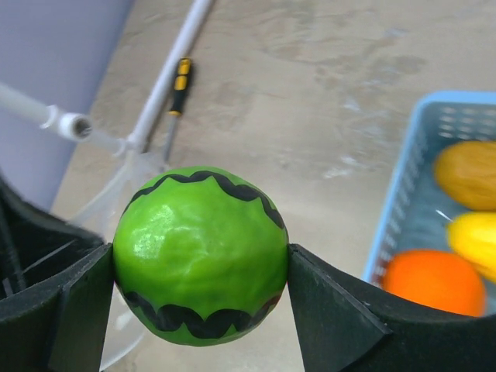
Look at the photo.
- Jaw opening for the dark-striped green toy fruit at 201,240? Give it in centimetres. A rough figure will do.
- 7 centimetres.
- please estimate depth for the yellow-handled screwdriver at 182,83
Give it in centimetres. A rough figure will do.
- 55 centimetres.
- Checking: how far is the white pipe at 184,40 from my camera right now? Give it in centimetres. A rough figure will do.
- 58 centimetres.
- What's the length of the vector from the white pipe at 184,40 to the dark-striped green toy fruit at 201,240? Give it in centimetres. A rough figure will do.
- 54 centimetres.
